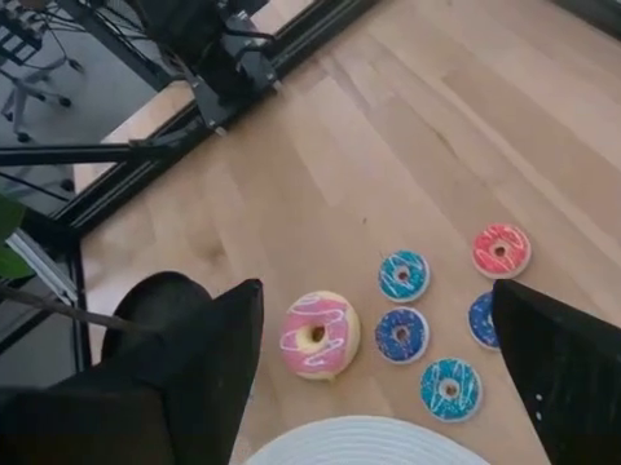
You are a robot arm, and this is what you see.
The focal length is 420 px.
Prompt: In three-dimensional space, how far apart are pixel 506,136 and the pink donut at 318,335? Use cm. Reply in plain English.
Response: The segment joining pixel 506,136 and the pink donut at 318,335 has a length of 27.4 centimeters.

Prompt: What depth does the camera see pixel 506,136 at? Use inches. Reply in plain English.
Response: In camera coordinates, pixel 506,136 has a depth of 16.0 inches.

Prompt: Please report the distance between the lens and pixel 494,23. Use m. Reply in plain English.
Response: Relative to the camera, pixel 494,23 sits at a depth of 0.472 meters.

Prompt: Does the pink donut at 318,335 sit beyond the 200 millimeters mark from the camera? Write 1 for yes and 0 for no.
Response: 1

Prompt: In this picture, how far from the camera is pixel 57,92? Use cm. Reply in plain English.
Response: From the viewpoint of this photo, pixel 57,92 is 334.2 centimeters away.

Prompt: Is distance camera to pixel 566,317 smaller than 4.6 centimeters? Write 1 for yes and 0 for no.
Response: 0

